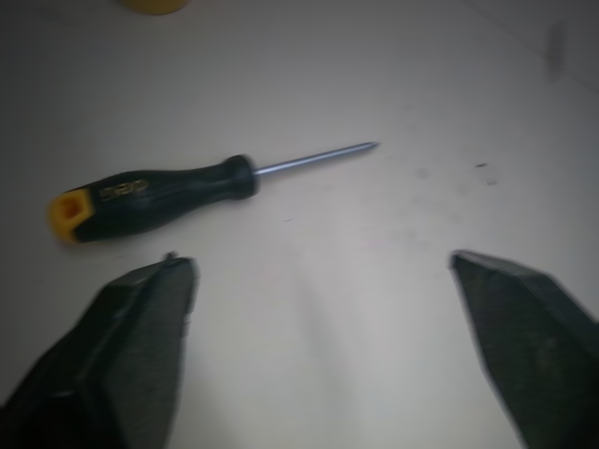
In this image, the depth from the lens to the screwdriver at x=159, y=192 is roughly 0.151 metres.
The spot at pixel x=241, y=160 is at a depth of 0.166 metres.
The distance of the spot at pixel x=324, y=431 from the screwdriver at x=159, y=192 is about 0.119 metres.
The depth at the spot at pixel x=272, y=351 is 0.155 metres.
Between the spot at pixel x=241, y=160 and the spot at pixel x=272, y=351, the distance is 0.085 metres.
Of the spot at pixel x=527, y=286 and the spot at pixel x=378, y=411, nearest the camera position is the spot at pixel x=527, y=286.
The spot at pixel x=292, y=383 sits 0.152 metres from the camera.
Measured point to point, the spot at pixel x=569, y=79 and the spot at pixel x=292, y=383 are 0.274 metres apart.
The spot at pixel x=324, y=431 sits 0.148 metres from the camera.
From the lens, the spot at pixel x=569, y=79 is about 0.254 metres away.
